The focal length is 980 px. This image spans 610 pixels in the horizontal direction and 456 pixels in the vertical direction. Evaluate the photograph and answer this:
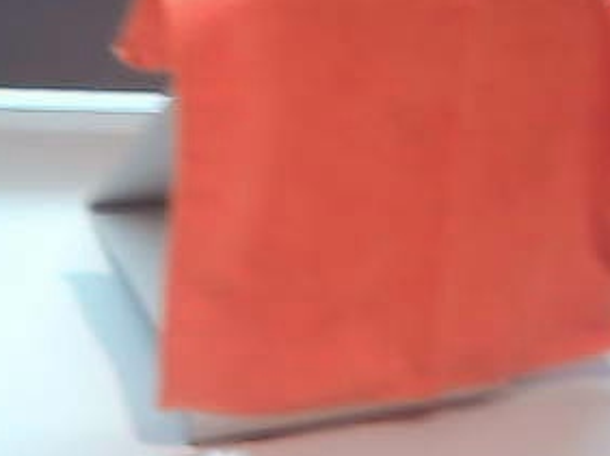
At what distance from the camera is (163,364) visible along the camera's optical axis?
0.449 m

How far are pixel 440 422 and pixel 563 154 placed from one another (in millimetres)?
156

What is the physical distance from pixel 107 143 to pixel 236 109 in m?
0.324

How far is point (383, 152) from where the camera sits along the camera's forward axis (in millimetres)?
466

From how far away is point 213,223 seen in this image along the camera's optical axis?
43.6 cm

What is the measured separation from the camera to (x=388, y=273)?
49.0 centimetres

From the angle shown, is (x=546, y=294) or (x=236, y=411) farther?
(x=546, y=294)

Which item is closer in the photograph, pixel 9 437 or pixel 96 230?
pixel 9 437

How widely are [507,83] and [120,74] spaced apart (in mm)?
355

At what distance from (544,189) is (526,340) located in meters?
0.087

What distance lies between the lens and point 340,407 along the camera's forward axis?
1.679ft

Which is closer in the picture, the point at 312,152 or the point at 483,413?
the point at 312,152

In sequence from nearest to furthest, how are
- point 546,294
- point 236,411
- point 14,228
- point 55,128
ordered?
1. point 236,411
2. point 546,294
3. point 14,228
4. point 55,128

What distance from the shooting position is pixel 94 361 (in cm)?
52.0

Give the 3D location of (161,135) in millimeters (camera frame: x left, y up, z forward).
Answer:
(78, 50, 526)

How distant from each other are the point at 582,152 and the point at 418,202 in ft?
0.337

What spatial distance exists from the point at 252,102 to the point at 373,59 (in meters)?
0.063

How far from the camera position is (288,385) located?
1.590 feet

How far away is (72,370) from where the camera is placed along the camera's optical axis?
51.2 cm

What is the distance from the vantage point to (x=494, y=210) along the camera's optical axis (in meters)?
0.505

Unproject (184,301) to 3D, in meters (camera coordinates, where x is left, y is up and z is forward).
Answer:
(0.054, -0.033, 0.444)

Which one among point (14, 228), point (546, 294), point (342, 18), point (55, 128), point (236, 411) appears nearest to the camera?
point (342, 18)

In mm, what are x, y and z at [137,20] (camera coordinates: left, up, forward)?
(76, 94, 437)
